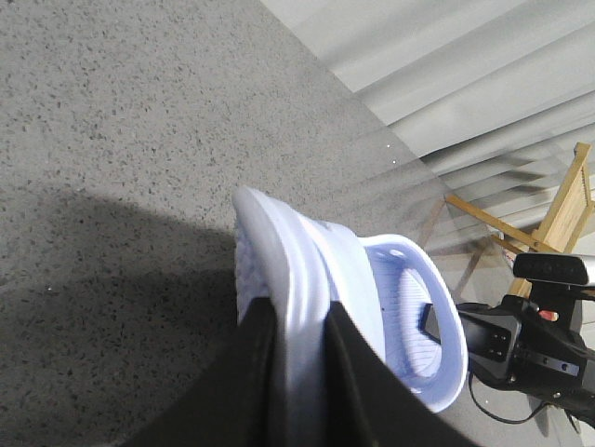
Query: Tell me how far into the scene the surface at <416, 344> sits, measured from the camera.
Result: 332 mm
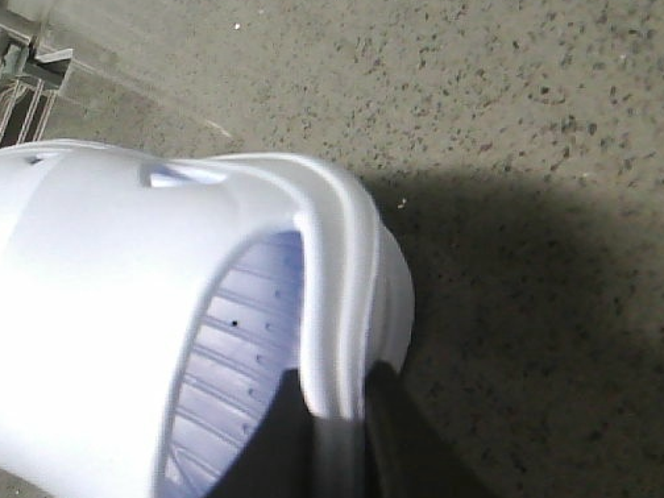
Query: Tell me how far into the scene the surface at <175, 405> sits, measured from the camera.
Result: 123 mm
